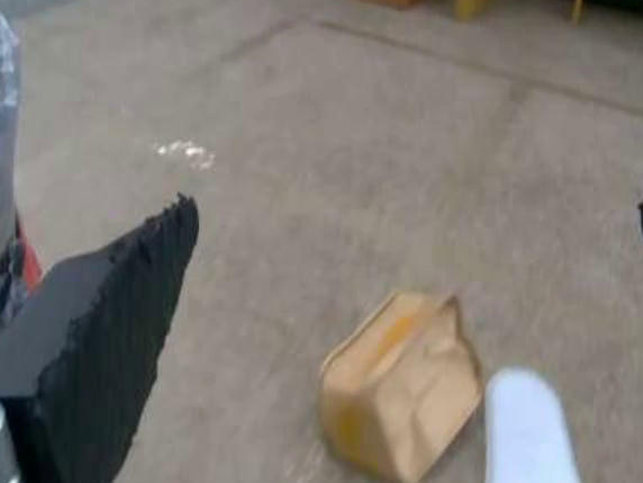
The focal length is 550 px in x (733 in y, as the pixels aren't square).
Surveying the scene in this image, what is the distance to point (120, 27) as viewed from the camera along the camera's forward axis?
4.481 feet

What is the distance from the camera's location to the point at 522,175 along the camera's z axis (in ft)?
2.969

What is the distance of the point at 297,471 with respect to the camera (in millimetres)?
519

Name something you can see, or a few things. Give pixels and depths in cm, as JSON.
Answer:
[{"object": "crumpled brown paper bag", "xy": [401, 386], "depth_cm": 50.3}, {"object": "flat white slipper", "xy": [535, 479], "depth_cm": 49.4}]

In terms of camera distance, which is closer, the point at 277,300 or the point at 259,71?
the point at 277,300

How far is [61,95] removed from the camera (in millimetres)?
1081

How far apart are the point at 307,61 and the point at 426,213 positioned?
0.535 meters

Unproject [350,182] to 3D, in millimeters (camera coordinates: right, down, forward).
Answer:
(49, -71, 880)

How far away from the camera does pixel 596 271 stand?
72.2cm

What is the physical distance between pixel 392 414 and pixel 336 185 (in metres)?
0.426

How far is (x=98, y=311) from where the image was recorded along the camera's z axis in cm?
9.0

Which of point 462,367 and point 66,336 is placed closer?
point 66,336

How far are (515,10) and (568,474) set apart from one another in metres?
1.323

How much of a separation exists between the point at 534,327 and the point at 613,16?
1.262 metres

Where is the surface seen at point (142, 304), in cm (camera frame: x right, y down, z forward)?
(-3.2, 0.8, 10.4)

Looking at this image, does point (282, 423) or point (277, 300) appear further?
point (277, 300)

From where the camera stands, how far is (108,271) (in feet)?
0.316

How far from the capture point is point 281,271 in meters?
0.724
